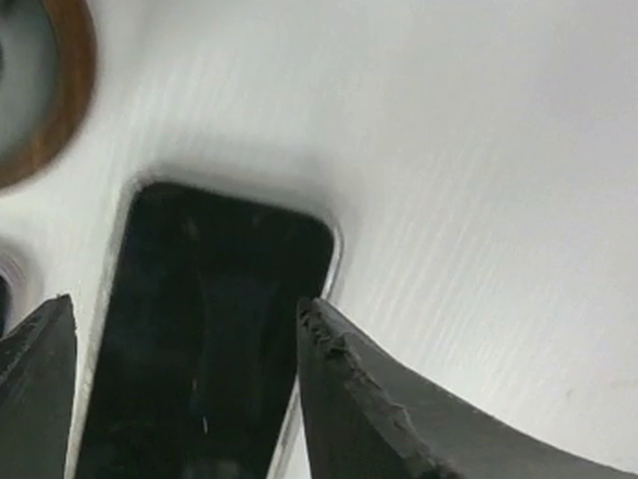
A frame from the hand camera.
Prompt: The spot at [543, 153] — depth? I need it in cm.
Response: Approx. 28.5 centimetres

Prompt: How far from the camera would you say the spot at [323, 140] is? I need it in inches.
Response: Approx. 10.8 inches

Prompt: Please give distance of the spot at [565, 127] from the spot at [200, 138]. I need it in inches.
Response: Approx. 4.9 inches

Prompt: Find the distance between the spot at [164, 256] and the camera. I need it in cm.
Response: Approx. 27.4 centimetres

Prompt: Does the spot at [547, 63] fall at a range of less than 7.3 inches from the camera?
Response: No

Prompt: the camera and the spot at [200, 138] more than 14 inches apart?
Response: No

